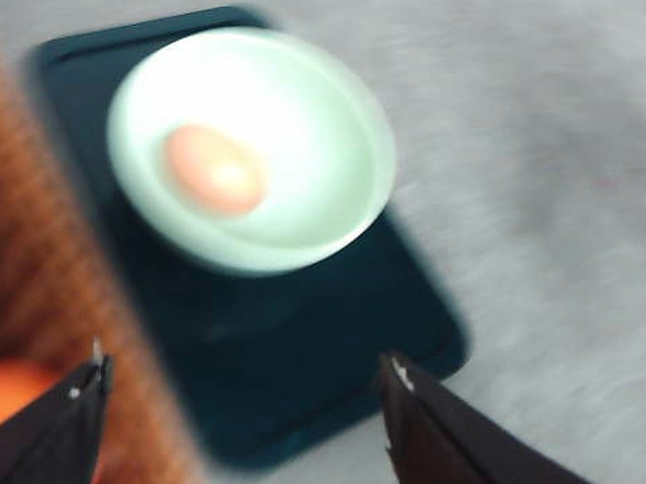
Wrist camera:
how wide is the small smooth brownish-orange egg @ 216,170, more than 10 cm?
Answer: no
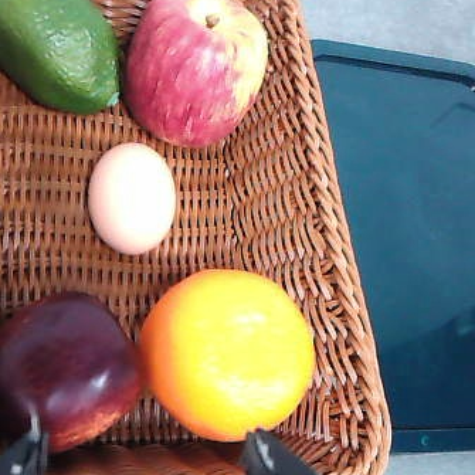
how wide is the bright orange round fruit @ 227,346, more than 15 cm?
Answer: no
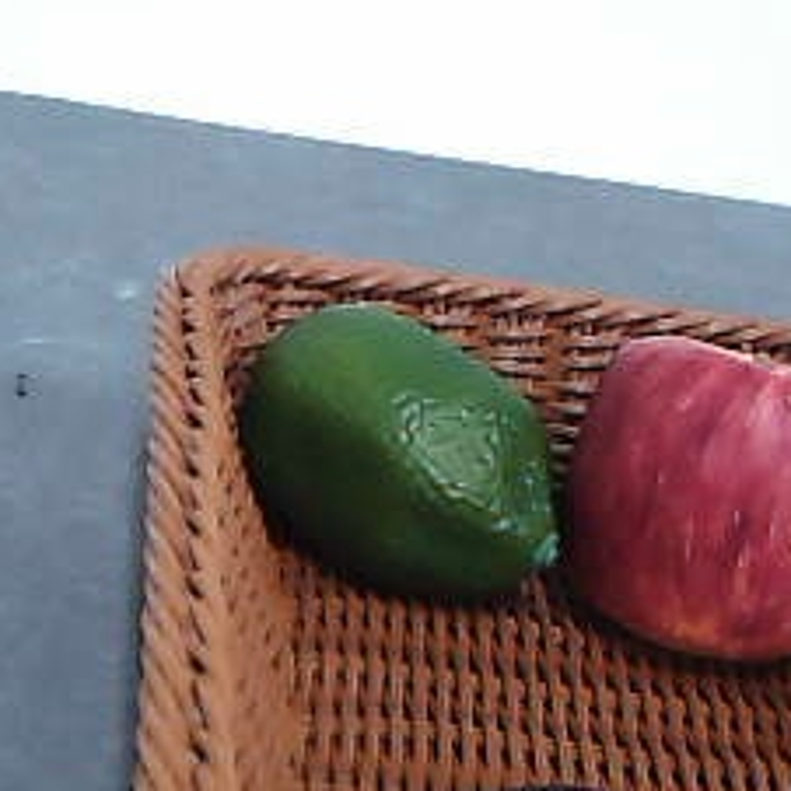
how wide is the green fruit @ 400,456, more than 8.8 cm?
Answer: no
